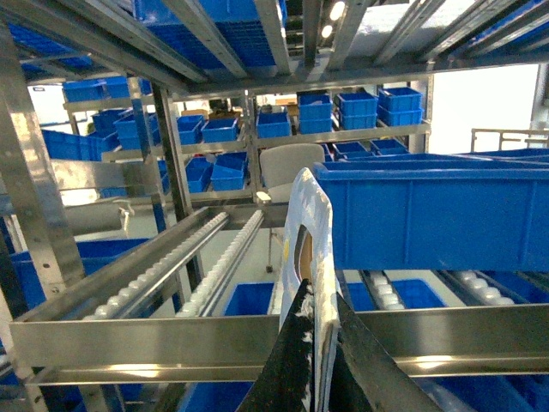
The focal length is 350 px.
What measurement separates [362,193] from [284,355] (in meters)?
0.54

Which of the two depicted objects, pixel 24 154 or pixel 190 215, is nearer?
pixel 24 154

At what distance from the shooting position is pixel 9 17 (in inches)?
21.08

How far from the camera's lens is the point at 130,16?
0.69m

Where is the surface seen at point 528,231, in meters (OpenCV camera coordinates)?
(0.405, 0.029, 0.573)

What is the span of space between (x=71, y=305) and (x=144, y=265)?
255 mm

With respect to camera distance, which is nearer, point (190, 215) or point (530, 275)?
point (530, 275)

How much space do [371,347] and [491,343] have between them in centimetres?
51.0

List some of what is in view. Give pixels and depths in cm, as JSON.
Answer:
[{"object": "blue bin", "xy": [429, 210], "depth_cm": 58.4}]

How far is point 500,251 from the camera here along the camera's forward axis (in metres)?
0.59

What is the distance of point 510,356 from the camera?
0.48 m

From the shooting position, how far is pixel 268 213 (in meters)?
1.35

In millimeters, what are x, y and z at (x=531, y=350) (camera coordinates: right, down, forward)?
(338, 188, 473)

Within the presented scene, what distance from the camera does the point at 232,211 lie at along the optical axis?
1387 millimetres

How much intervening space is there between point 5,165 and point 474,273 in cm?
81.0

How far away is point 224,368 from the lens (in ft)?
1.65

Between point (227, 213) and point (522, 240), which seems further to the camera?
point (227, 213)

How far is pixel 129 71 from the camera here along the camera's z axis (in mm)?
861
